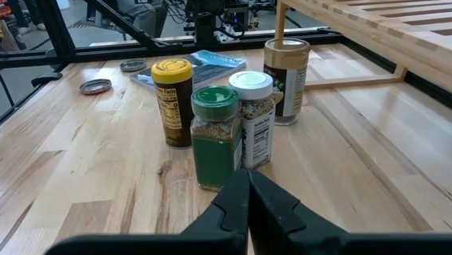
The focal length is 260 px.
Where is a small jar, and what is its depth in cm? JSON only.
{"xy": [215, 99], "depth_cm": 23.1}
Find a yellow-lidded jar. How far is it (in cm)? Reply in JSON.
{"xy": [172, 70], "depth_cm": 29.3}
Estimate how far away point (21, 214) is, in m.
0.27
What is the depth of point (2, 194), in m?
0.29
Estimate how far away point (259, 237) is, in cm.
8.3
